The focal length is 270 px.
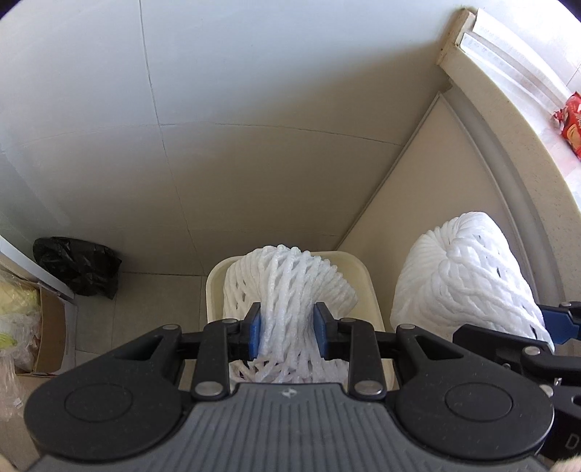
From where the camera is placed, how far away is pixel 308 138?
0.342m

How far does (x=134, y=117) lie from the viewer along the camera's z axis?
27.7 centimetres

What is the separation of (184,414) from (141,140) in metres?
0.369

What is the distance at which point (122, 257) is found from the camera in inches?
25.34

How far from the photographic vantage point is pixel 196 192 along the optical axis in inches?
16.96

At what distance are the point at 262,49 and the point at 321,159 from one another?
191mm

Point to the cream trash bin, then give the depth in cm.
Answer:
(367, 286), 35.9 cm

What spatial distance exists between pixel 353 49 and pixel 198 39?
16.2 centimetres

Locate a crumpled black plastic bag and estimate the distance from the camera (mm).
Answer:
(78, 267), 564 mm

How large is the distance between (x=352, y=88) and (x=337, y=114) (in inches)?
1.74

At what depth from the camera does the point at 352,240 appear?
55.6 centimetres

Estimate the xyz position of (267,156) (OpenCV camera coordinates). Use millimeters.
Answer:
(-29, -128, 369)

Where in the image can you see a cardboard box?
[49,326]

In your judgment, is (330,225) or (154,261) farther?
(154,261)

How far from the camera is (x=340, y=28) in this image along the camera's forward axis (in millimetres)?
199

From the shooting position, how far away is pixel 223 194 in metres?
0.442

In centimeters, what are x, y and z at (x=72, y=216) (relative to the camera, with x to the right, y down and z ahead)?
(-47.7, -6.5, 45.3)

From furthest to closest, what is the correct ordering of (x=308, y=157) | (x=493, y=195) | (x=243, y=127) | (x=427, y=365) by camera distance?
(x=308, y=157) → (x=243, y=127) → (x=493, y=195) → (x=427, y=365)

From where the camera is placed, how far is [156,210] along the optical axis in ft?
1.539

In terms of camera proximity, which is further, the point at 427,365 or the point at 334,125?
the point at 334,125
